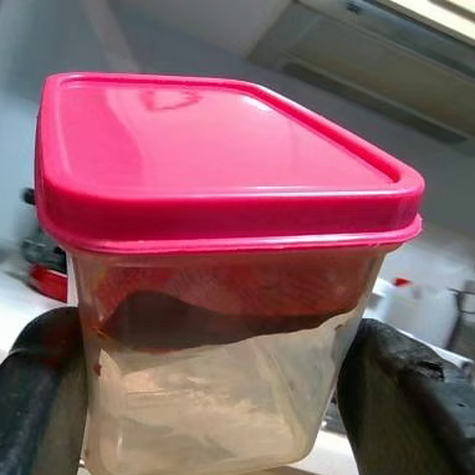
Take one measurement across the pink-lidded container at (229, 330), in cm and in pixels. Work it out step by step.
Actual size: about 9.8 cm
Edges: (229, 81), (229, 473)
Apparent size = 473 - 81 = 392 px
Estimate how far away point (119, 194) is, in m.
0.06
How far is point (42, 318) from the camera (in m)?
0.09
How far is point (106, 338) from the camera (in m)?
0.08
